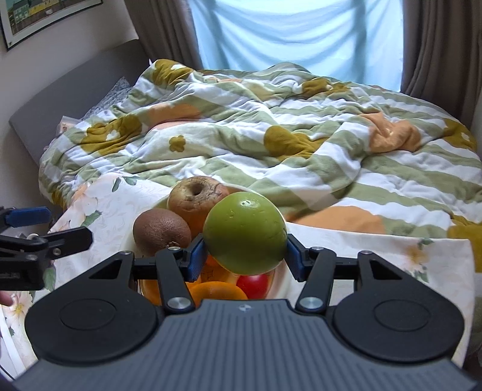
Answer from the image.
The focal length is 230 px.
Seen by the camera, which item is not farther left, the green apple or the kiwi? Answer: the green apple
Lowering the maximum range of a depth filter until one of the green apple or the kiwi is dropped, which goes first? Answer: the kiwi
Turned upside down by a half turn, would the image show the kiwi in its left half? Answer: no
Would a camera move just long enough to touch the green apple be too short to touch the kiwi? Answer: yes
